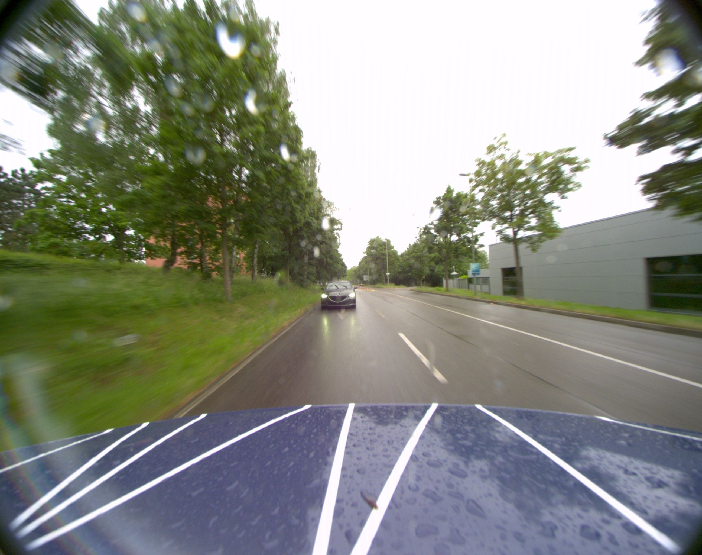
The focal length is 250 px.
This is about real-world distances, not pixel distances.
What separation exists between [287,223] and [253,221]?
2.04m

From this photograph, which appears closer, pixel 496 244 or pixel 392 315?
pixel 392 315

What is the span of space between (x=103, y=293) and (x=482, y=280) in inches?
1284

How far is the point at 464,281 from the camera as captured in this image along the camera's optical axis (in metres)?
37.8

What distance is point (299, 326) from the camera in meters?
8.94

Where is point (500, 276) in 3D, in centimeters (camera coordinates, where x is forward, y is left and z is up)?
(2606, -1565, 41)

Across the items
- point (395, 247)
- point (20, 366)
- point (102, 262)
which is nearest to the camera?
point (20, 366)

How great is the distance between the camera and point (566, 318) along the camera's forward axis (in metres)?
8.82

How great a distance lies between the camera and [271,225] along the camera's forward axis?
1168 centimetres

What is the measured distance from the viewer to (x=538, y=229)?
11602mm

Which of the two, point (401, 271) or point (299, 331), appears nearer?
point (299, 331)

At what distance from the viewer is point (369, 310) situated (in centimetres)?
1316

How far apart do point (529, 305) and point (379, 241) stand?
40775mm

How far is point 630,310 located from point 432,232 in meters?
13.6

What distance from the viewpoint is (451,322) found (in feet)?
29.3

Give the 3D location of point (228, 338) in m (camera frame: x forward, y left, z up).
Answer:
(7.56, 3.80, -1.80)

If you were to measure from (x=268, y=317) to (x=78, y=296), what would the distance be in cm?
565

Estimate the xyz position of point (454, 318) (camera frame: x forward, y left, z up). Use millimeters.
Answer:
(9576, -3964, -1497)

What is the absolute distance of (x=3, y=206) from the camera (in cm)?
2621

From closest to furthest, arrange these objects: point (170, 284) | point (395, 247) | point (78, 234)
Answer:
point (170, 284) < point (78, 234) < point (395, 247)

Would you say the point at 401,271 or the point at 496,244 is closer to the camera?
the point at 496,244

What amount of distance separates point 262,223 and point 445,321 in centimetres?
848

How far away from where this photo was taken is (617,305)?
15323mm
